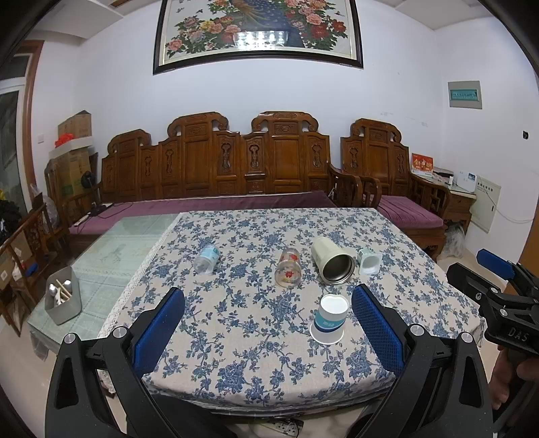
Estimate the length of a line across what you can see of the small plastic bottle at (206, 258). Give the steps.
True span ~ 9.3 cm
Opposite edges: (199, 274), (213, 245)
Apparent span = sqrt((213 - 199)**2 + (274 - 245)**2) = 32 px
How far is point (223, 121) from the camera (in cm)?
143.7
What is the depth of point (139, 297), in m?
0.442
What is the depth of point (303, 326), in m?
0.391
